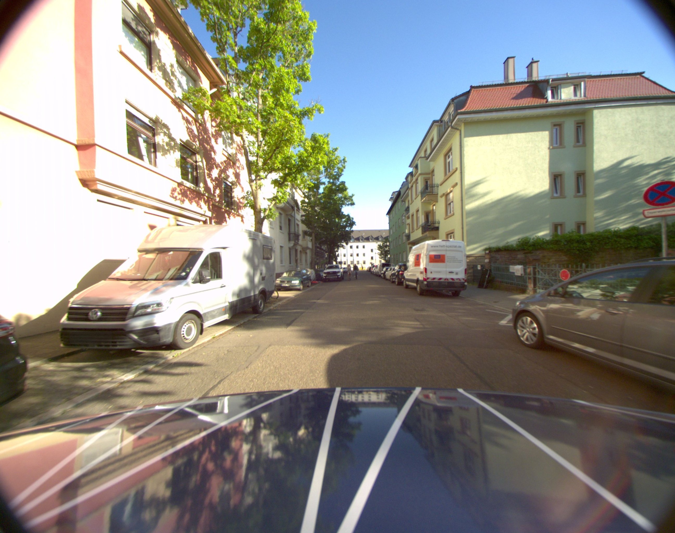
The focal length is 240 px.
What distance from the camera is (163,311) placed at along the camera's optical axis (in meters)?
4.28

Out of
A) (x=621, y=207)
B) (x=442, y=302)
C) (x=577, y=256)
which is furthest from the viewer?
(x=621, y=207)

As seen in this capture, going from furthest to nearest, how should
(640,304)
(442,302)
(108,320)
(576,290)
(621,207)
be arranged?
1. (621,207)
2. (442,302)
3. (108,320)
4. (576,290)
5. (640,304)

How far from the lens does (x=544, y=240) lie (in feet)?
42.9

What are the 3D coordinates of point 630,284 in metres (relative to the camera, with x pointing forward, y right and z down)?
(2.93, 3.61, 0.19)

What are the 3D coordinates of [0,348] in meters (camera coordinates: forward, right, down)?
(2.51, -3.59, 0.84)

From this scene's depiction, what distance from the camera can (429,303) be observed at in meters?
9.80

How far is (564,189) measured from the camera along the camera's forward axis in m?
15.7

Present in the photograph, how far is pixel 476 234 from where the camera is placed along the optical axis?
16146 mm

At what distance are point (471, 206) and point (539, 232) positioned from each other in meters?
4.77

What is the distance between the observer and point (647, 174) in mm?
14853

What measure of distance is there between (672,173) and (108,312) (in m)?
27.6

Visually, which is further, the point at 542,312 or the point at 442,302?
the point at 442,302

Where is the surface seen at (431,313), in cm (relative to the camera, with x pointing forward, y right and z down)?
(775, 304, 147)

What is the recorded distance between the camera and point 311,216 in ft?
77.3

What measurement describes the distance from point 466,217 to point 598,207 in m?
7.93

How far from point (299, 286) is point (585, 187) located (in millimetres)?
19892

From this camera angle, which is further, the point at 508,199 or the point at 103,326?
the point at 508,199

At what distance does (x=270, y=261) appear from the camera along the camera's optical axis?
917 cm

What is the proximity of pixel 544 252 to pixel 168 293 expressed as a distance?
16.7 metres

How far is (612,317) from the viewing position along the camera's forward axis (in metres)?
2.89

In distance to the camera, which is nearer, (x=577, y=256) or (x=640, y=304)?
(x=640, y=304)

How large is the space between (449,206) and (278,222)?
15.3 meters
